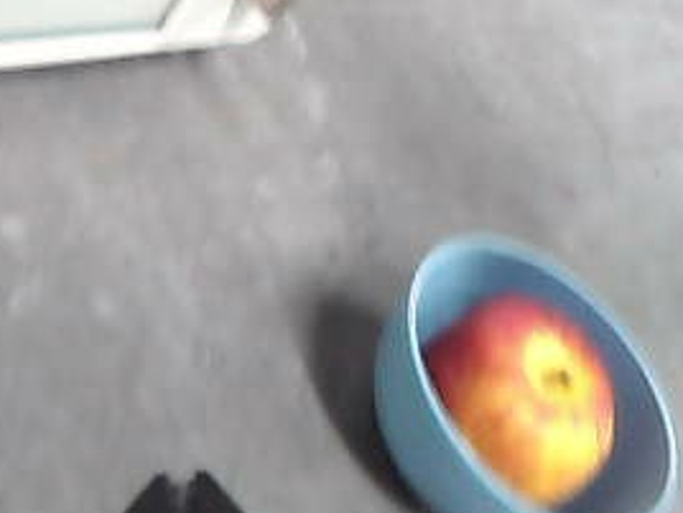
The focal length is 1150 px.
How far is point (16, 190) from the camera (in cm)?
43.5
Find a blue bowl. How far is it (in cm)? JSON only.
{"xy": [620, 506], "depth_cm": 42.7}
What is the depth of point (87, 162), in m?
0.461
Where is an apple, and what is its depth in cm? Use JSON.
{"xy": [513, 371], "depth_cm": 41.6}
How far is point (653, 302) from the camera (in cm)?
59.9
